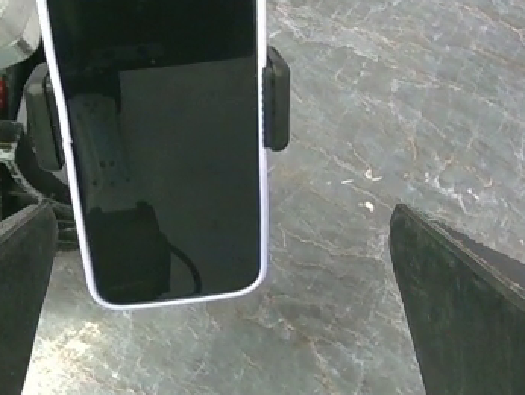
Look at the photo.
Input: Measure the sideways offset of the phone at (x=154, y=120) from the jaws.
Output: left by 1.0 in
